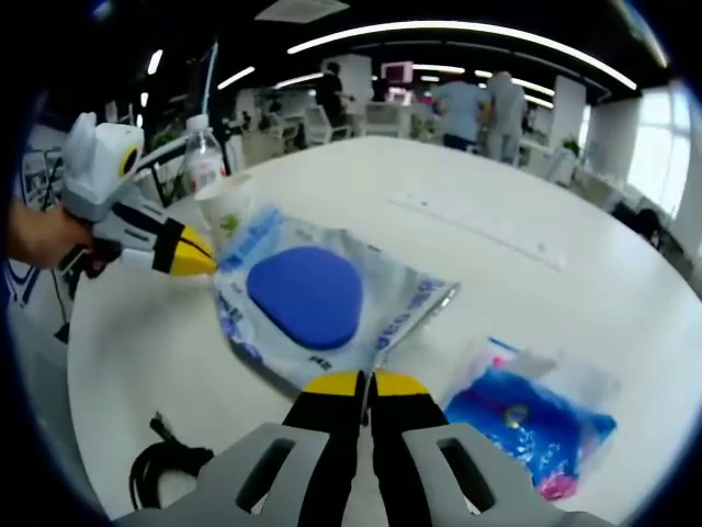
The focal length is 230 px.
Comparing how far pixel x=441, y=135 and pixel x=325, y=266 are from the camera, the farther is pixel x=441, y=135.
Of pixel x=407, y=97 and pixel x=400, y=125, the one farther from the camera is pixel x=407, y=97.
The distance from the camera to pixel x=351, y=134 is 9.0 feet.
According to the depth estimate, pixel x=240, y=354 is 0.5 feet from the camera.
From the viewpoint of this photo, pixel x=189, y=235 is 0.6 feet away.
